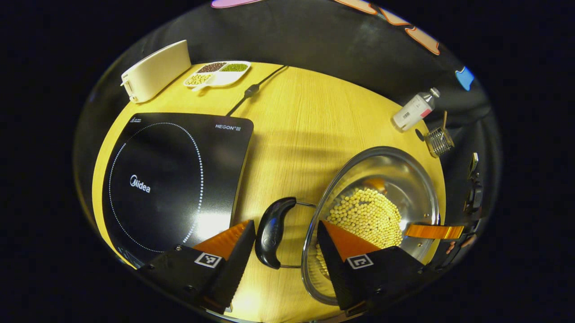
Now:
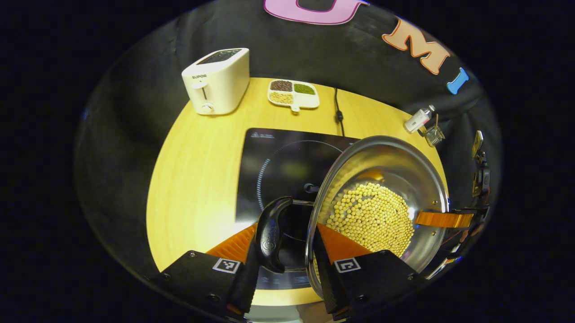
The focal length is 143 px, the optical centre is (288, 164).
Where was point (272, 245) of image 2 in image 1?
on the gripper
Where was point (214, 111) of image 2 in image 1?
[138, 100]
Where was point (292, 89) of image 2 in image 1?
[218, 69]
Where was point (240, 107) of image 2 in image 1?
[161, 93]
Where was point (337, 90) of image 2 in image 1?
[284, 67]
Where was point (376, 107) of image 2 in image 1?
[342, 86]
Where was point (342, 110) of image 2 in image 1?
[272, 86]
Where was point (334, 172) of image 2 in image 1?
moved
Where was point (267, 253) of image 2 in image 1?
on the gripper
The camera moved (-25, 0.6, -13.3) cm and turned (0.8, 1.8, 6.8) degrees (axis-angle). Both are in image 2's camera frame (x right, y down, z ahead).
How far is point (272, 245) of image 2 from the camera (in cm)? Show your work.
In image 1: it moves with the camera, so can't triangulate
Estimated depth ≈ 10.0 cm
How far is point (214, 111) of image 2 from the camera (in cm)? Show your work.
In image 1: (138, 100)
Lens distortion: too large to triangulate
Estimated depth ≈ 30.6 cm
